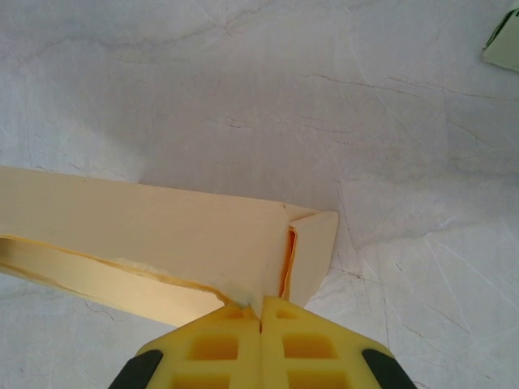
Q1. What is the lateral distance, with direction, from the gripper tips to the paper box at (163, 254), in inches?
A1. 1.1 to the left

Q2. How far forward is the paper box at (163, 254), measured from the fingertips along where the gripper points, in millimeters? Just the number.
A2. 6

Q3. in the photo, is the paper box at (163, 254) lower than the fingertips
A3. no

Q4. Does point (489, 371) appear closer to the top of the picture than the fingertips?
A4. no

